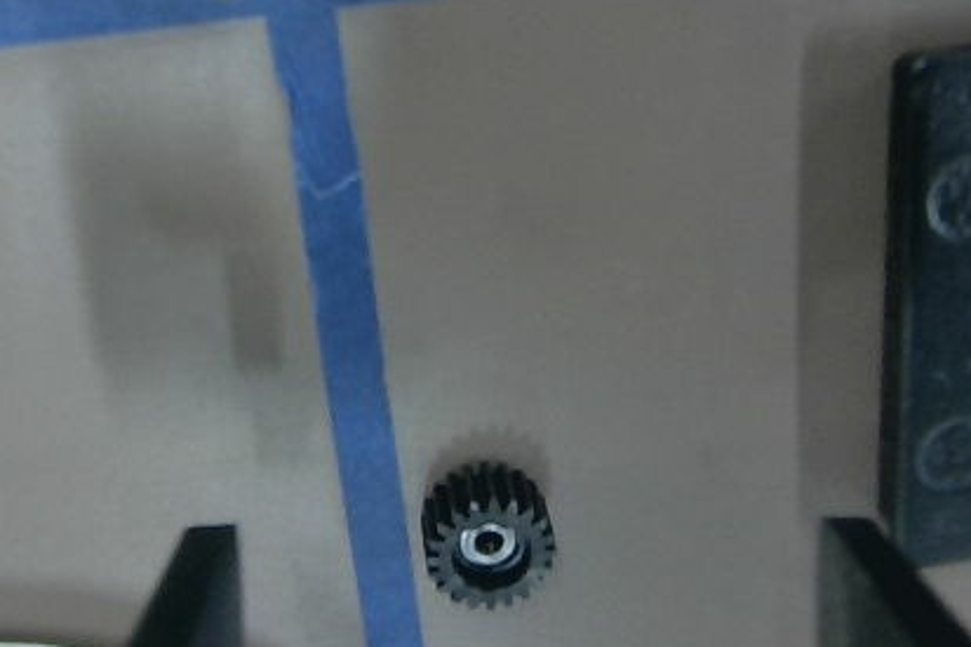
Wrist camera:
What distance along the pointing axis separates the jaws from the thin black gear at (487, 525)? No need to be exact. 0.02 meters more.
